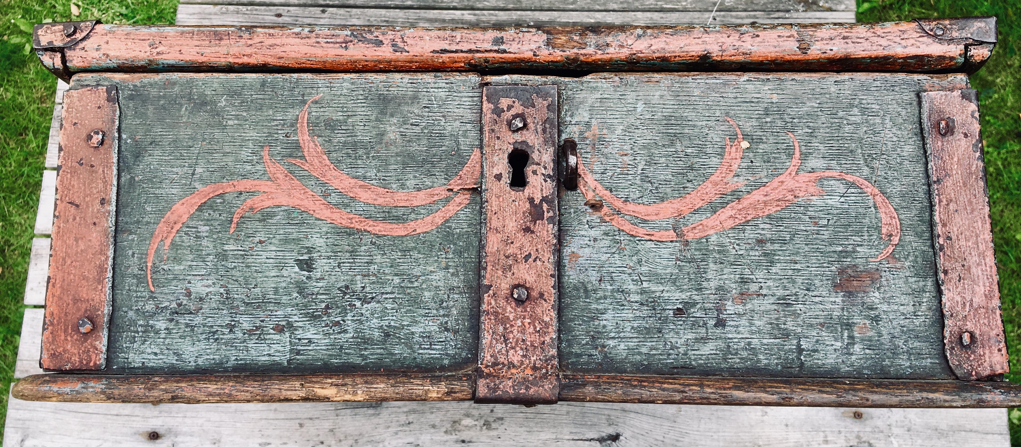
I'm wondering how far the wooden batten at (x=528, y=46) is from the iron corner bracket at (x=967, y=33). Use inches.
approx 12.8 inches
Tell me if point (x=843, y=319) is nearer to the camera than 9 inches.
No.
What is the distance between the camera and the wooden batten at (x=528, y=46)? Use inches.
I'd say 20.3 inches.
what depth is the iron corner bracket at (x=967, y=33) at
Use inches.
20.1 inches or so.
